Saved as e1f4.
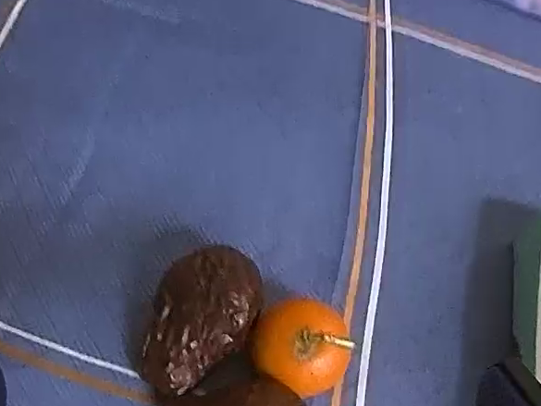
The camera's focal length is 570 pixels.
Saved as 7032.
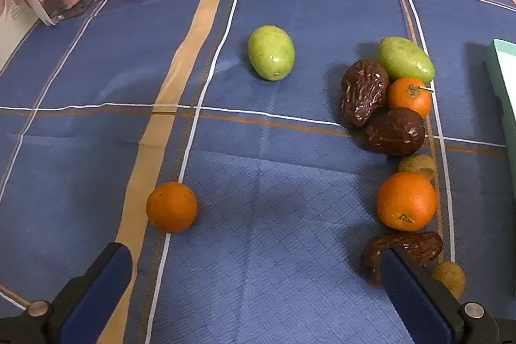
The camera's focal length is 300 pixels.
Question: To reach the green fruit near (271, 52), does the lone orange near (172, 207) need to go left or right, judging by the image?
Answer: Right.

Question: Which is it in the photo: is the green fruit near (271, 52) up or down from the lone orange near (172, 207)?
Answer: Up.

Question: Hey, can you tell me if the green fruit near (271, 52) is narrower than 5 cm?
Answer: Yes.

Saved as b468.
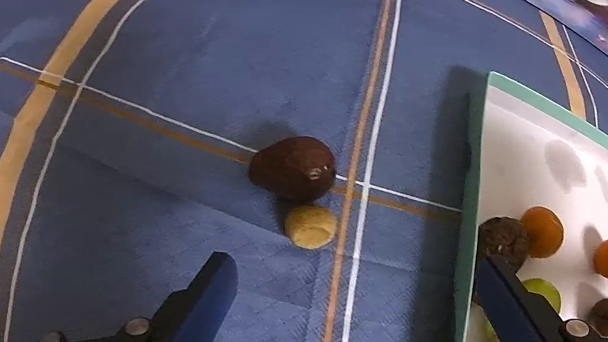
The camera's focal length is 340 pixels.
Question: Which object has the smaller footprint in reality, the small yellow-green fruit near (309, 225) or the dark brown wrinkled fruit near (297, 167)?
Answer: The small yellow-green fruit.

